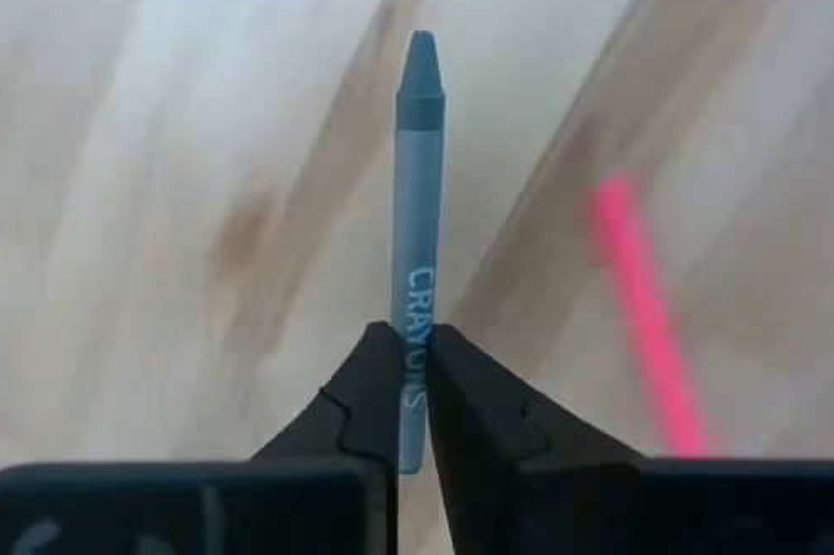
**I want to point straight at the grey crayon at pixel (416,301). In my camera view, up or down?**
up

